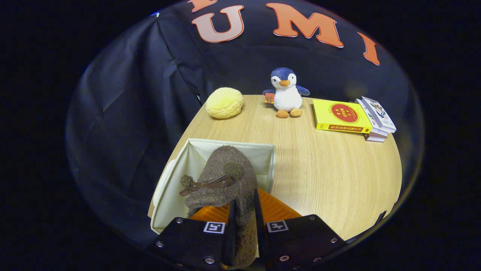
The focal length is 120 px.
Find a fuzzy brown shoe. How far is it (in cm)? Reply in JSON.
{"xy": [225, 180], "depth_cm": 13.3}
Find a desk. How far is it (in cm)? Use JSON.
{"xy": [323, 177], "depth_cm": 30.5}
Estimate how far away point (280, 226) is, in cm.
6.1
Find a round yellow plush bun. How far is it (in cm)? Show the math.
Pixel: (224, 103)
Opposite edges: (204, 103), (243, 103)
Apparent size = 243 − 204 = 39 px
True size ≈ 16.3 cm
Distance = focal length × true size ÷ apparent size = 120 × 16.3 ÷ 39 = 50.2 cm
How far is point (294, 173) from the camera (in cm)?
33.9
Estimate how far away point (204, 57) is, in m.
0.605
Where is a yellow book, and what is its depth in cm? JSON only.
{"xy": [340, 115], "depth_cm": 37.7}
